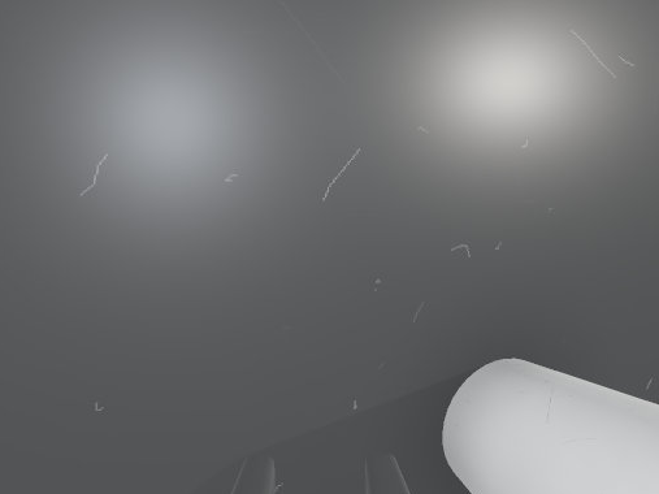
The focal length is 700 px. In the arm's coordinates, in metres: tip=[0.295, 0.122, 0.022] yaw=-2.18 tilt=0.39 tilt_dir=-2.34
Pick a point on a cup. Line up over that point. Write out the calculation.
Cup: at (588, 455)
Where the gripper would land: (202, 327)
Offset right in the image: about 0.103 m
Offset up in the image: about -0.033 m
Image right, in the arm's axes = (cos(yaw), sin(yaw)) = (cos(-2.18), sin(-2.18)) = (-0.572, -0.820)
Image up, in the arm's axes = (-sin(yaw), cos(yaw)) = (0.820, -0.572)
Move = offset right * image right + offset up * image up = 0.103 * (-0.572, -0.820) + (-0.033) * (0.820, -0.572) = (-0.086, -0.066) m
Target = tip + move = (0.295, 0.122) + (-0.086, -0.066) = (0.209, 0.056) m
Length of the move = sqrt((-0.086)^2 + (-0.066)^2) = 0.108 m
Already lined up (within 0.02 m)? 0.108 >= 0.02, so no
